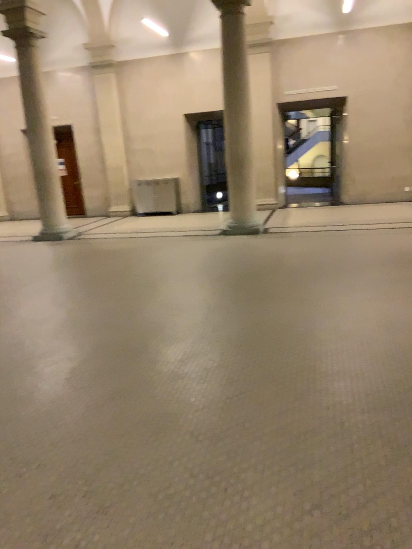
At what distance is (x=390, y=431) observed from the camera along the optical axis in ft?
8.28

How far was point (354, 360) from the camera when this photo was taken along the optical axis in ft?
11.1

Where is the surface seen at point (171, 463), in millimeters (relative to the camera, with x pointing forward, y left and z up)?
(2383, 173, -1012)

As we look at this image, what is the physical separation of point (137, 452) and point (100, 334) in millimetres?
1889

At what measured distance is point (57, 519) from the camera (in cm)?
206

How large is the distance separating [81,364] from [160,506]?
1759 millimetres

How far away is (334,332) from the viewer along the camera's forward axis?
3898 millimetres

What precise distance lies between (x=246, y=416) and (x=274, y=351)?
944 millimetres

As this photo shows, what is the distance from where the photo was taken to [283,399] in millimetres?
2922

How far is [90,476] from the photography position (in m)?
2.34

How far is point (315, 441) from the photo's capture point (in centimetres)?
247

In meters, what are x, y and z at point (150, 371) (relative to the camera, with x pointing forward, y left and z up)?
(3.44, 0.41, -0.77)

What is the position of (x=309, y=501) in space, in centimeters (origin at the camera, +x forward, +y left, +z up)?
(206, -47, -105)

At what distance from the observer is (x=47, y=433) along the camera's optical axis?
8.98ft

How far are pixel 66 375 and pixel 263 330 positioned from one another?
66.9 inches

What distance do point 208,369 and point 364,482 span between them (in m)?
1.48

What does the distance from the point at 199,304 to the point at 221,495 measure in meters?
2.84

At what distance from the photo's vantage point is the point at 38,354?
3898 mm
